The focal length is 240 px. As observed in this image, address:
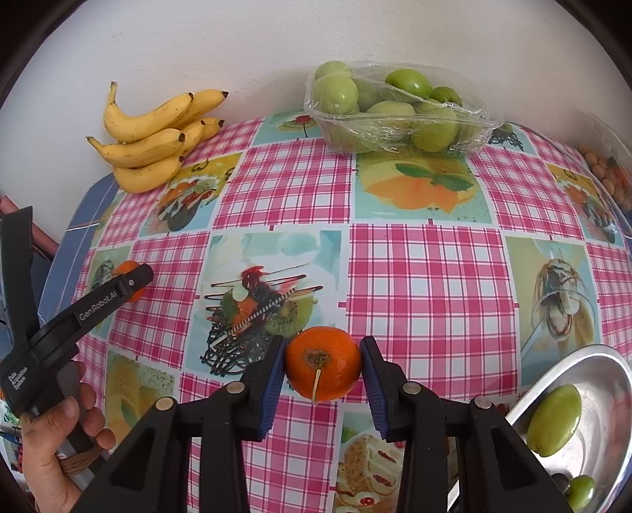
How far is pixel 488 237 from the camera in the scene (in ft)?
0.501

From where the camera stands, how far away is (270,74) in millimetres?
229

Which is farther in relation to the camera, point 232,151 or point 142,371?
point 232,151

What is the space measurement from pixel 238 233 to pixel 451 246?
0.553 feet

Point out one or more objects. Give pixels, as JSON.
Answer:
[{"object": "mandarin", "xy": [125, 268]}, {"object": "metal bowl", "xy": [608, 375]}]

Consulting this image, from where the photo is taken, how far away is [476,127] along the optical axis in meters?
0.151

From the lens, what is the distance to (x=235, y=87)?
24.3 centimetres

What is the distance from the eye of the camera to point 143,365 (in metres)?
0.164

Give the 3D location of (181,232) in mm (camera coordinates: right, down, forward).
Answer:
(-139, -46, 212)

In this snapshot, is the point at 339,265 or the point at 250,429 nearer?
the point at 250,429

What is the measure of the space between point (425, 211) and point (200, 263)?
190 millimetres

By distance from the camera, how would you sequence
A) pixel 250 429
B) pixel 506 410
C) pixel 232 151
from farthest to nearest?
1. pixel 232 151
2. pixel 506 410
3. pixel 250 429

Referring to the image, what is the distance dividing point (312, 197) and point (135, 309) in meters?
0.204

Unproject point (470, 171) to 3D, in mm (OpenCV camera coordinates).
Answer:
(141, -101, 181)

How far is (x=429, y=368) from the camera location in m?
0.130

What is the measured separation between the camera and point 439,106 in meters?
0.150

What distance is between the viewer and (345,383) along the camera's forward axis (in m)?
0.100

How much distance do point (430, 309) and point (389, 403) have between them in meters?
0.089
